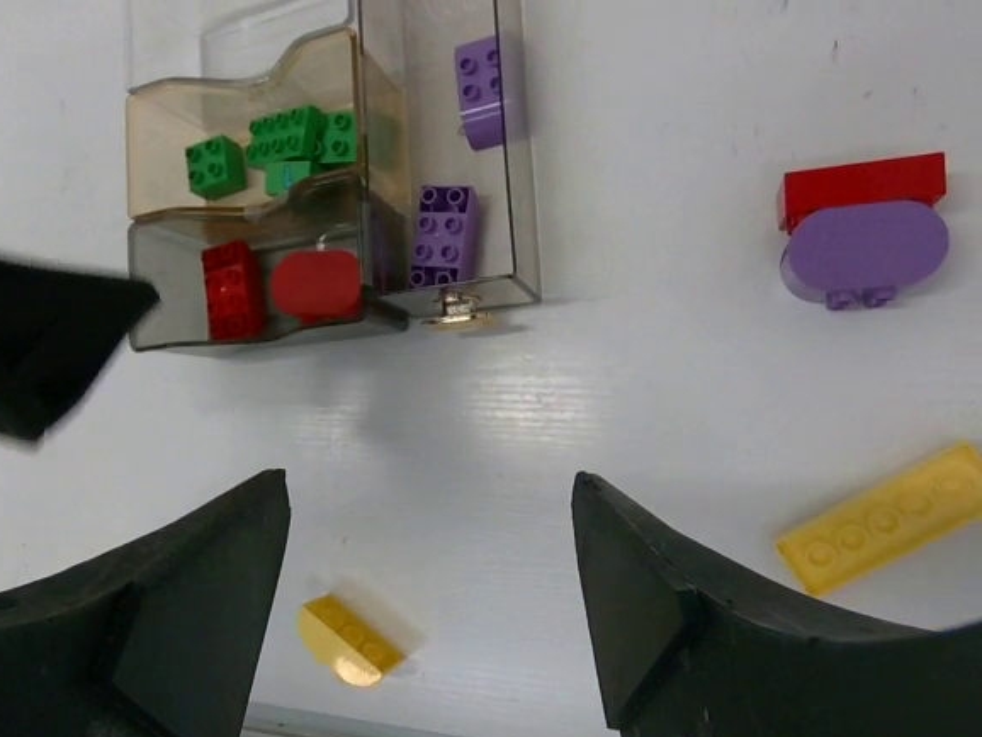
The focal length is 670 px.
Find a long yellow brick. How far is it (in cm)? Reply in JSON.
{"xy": [884, 518], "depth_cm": 30.9}
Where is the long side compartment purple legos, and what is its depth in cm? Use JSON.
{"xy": [442, 230], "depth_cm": 37.9}
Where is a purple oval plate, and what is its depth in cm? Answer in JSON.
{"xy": [863, 258], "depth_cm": 29.5}
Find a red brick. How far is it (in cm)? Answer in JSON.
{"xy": [862, 185], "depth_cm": 29.8}
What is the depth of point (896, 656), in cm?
4.3
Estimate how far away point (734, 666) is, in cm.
6.3
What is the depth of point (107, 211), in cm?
49.6
